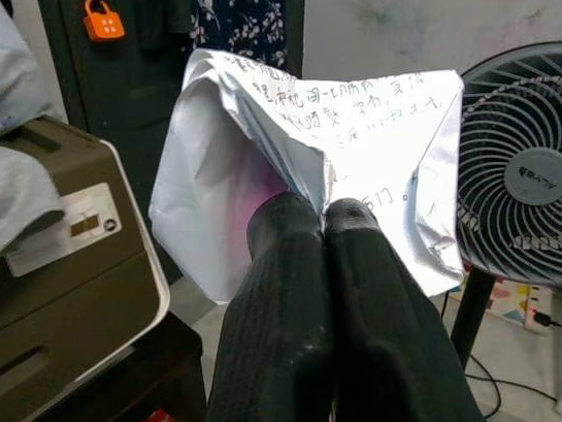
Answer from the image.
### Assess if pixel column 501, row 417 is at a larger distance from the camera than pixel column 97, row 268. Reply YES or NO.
YES

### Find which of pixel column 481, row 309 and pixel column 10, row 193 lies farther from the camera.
Pixel column 481, row 309, I'd say.

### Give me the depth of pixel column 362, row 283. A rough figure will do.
It's 65 mm away.

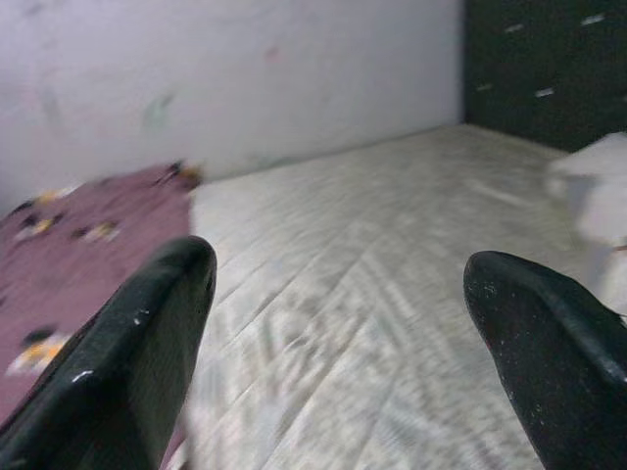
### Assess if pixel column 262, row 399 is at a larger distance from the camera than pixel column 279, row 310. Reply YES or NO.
NO

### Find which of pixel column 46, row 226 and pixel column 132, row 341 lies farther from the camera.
Pixel column 46, row 226, I'd say.

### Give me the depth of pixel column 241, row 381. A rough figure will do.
It's 593 mm away.

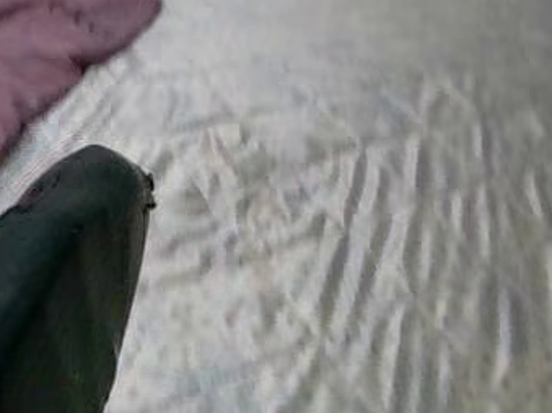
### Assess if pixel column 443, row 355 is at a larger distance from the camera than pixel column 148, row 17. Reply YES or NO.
NO

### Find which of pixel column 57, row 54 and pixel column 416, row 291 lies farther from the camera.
Pixel column 57, row 54, I'd say.

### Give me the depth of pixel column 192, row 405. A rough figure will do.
It's 471 mm away.

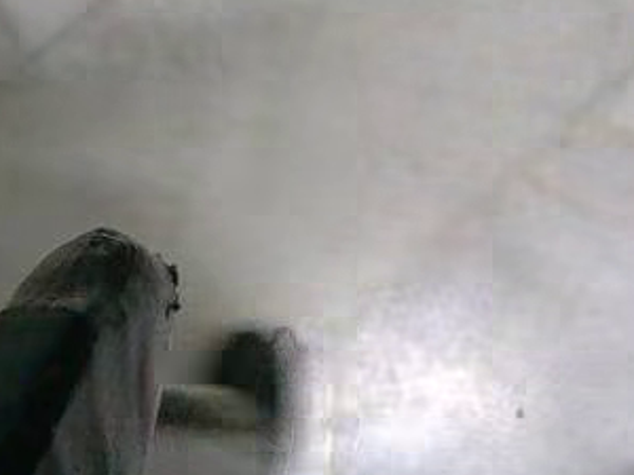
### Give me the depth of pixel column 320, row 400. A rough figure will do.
It's 617 mm away.

